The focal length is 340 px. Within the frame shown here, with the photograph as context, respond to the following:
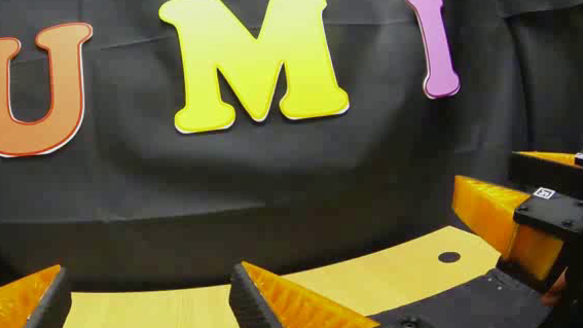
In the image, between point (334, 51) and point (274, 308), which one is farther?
point (334, 51)

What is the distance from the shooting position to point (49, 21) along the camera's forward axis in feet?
1.62

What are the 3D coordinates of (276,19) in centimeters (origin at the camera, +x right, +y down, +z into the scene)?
(-1.1, -35.2, 66.2)

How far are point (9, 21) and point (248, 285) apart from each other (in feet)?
2.53

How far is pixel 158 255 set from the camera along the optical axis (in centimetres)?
61.7

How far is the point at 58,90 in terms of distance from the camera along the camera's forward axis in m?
0.51

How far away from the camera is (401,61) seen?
2.427ft

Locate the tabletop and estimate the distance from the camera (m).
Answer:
(158, 314), 0.473 m

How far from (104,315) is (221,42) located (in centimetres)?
63.4

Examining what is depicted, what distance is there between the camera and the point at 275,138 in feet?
2.23

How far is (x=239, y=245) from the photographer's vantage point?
0.68 metres

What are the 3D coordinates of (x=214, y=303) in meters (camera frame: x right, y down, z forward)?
(-0.114, 0.281, 0.527)

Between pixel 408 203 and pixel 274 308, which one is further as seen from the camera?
pixel 408 203

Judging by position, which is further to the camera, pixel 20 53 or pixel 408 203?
pixel 408 203

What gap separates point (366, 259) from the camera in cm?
73.3

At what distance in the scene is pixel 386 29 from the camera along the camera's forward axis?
0.73 metres

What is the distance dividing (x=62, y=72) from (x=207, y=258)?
53.9cm

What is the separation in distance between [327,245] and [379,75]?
45.2cm
